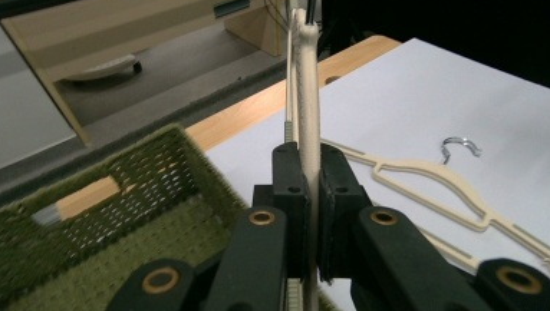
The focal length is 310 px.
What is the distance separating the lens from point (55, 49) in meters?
1.172

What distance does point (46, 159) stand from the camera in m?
1.337

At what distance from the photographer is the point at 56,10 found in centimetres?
111.0

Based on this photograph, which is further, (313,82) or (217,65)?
(217,65)

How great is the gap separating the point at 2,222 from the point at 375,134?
1.607 feet

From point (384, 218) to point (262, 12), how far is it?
1906 mm

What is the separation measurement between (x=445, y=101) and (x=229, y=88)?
50.35 inches

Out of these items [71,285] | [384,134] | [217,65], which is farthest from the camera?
[217,65]

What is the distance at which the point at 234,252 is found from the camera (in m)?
0.061

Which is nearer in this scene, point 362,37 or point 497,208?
point 497,208

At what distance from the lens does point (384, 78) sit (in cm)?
62.6

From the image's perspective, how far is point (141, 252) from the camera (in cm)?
37.5

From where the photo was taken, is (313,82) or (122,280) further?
(122,280)

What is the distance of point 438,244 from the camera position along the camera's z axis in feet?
1.207

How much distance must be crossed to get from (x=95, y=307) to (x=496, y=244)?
0.464 metres

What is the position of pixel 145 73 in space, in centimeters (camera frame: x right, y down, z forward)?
(-76.0, -48.1, 181.3)

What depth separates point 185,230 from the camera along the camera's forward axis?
396mm

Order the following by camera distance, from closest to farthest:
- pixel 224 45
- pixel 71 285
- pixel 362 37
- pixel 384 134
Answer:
pixel 71 285
pixel 384 134
pixel 362 37
pixel 224 45

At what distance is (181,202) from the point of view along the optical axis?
425mm

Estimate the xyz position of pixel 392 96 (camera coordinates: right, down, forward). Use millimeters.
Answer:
(220, -110, 582)

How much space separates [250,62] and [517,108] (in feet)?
4.962

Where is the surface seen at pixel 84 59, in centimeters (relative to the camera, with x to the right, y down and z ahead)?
(-78.1, -39.4, 125.5)

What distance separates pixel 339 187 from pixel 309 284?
0.102 ft
